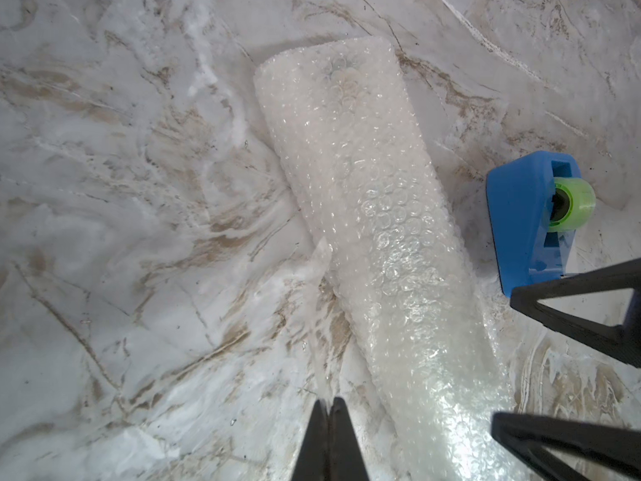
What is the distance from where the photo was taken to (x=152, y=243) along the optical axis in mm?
191

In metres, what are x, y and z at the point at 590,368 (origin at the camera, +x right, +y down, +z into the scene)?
(0.277, 0.122, 0.278)

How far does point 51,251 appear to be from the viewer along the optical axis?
17.6cm

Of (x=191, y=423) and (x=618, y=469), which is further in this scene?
(x=191, y=423)

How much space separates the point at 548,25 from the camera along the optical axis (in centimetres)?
34.8

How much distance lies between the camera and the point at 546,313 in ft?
0.58

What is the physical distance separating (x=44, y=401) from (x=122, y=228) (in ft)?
0.33

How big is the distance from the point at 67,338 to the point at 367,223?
19.0cm

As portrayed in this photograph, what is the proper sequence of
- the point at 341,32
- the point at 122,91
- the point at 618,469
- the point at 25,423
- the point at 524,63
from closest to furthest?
1. the point at 618,469
2. the point at 25,423
3. the point at 122,91
4. the point at 341,32
5. the point at 524,63

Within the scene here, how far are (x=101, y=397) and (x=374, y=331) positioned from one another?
0.17m

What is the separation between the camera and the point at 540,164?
23.5 cm

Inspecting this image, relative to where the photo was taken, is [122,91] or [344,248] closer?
[344,248]

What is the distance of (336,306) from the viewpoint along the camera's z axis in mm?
215

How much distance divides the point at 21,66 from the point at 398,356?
29.2 cm

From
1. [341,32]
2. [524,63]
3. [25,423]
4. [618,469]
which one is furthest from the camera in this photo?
[524,63]

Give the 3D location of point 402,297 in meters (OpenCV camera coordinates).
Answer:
(0.049, 0.032, 0.167)

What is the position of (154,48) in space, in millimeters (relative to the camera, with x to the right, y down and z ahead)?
(-120, -130, 214)

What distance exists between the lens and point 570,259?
0.967 ft

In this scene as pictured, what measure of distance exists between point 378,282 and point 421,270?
0.03m

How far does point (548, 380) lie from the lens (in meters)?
0.26

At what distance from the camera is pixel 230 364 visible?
191 mm

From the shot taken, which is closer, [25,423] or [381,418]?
[25,423]

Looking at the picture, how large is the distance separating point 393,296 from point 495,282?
0.512 ft
